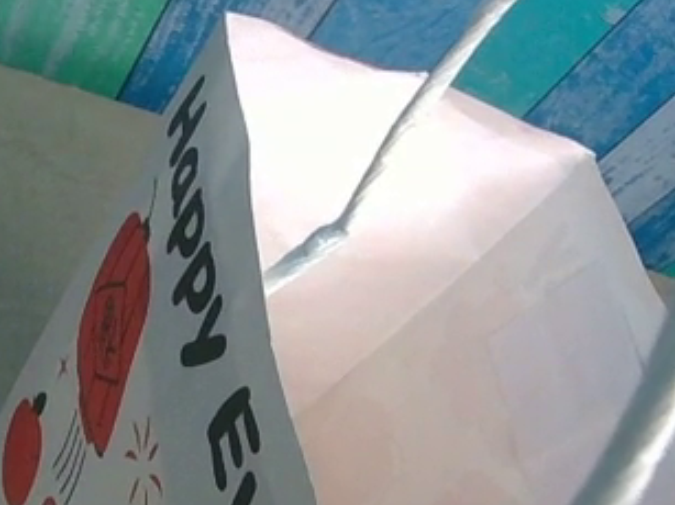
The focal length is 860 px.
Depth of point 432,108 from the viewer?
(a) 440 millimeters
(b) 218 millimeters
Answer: (b)
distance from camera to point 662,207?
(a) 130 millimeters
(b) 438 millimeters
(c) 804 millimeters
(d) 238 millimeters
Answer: (c)
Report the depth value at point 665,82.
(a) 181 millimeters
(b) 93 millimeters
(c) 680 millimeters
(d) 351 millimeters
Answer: (c)
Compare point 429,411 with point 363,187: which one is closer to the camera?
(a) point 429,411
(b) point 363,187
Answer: (b)
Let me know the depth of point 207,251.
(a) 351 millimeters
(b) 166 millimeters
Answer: (b)
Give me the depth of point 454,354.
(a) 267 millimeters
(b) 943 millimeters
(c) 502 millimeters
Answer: (a)
